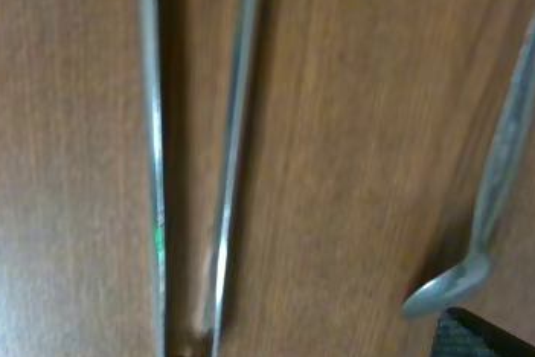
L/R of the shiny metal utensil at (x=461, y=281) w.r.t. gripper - right
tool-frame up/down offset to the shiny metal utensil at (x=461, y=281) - down: 53 mm
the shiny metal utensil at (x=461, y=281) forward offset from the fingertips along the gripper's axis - 80 mm
